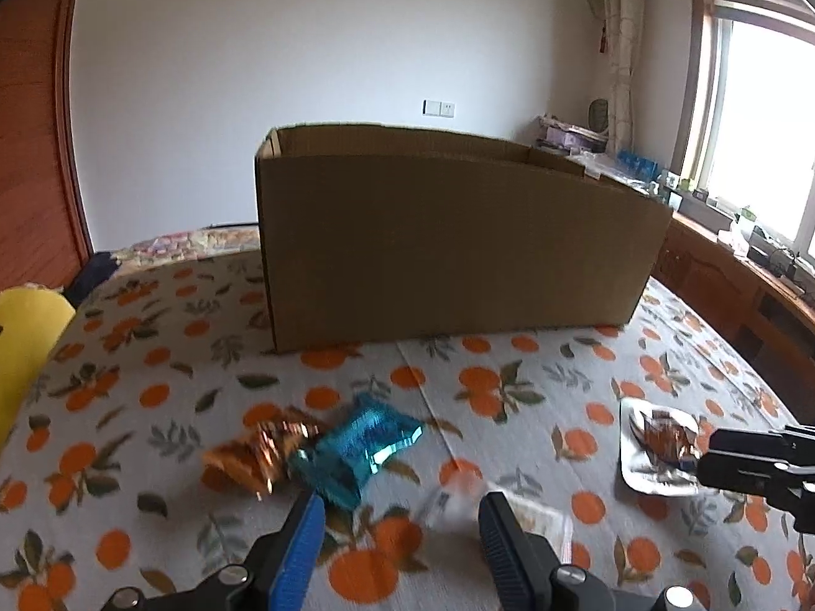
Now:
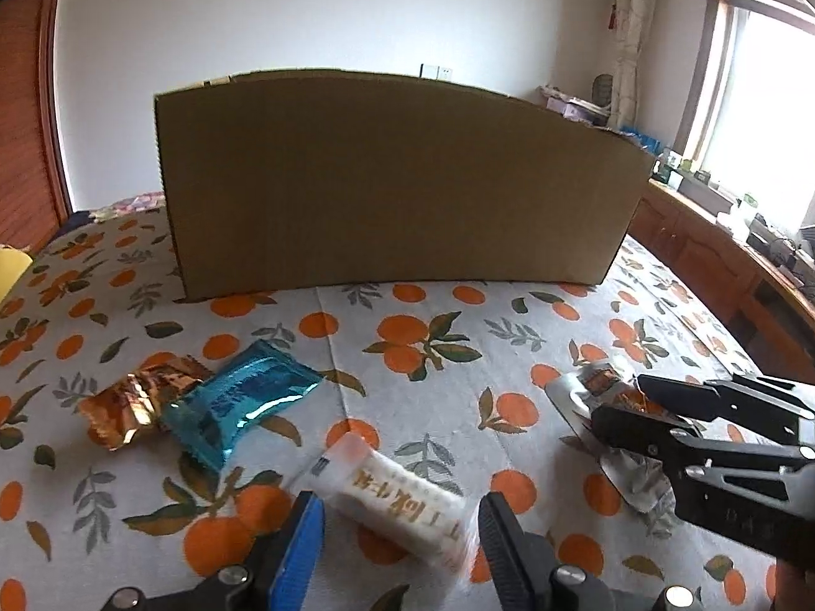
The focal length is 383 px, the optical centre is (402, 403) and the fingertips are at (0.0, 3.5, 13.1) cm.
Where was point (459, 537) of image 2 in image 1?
[562, 545]
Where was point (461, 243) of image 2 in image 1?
[513, 297]
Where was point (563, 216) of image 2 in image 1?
[599, 270]
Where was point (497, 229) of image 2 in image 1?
[547, 285]
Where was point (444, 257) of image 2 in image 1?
[499, 309]
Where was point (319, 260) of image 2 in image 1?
[395, 317]
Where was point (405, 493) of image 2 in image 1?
[518, 514]
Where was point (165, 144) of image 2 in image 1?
[265, 209]
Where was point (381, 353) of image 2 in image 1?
[467, 400]
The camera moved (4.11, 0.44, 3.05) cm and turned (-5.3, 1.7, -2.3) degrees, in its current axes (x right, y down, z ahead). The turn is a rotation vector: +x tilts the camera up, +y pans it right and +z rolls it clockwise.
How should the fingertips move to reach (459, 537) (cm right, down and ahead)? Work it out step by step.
Match in image 1: (562, 545)
Lens distortion: too large to triangulate
Depth by eye ≈ 11.6 cm
Right of the camera ≈ 1.8 cm
Down from the camera ≈ 4.3 cm
From the fingertips = (right, down, depth) - fingertips = (1.8, 4.3, 11.6) - (0.0, 3.5, 13.1) = (1.8, 0.8, -1.5) cm
Between the fingers? yes
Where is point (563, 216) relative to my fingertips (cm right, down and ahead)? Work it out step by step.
Match in image 1: (599, 270)
Lens distortion: too large to triangulate
Depth by eye ≈ 21.3 cm
Right of the camera ≈ 10.5 cm
Down from the camera ≈ -12.2 cm
From the fingertips = (right, down, depth) - fingertips = (10.5, -12.2, 21.3) - (0.0, 3.5, 13.1) = (10.5, -15.7, 8.2) cm
Between the fingers? no
